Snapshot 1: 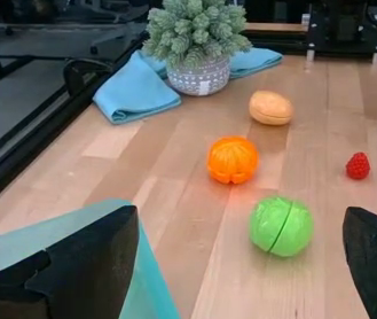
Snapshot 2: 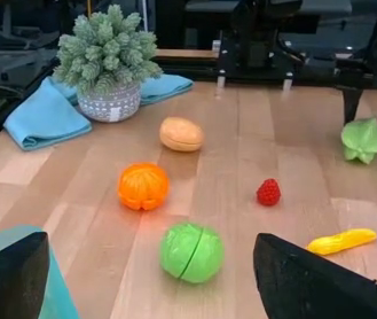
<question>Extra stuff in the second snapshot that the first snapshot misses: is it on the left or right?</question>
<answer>right</answer>
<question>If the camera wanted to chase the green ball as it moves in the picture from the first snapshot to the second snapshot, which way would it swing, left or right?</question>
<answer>left</answer>
